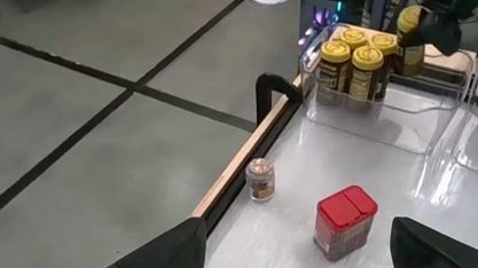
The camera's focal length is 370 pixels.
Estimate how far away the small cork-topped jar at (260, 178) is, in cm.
55.9
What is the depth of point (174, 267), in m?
0.078
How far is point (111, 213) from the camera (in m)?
1.607
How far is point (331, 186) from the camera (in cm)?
56.9
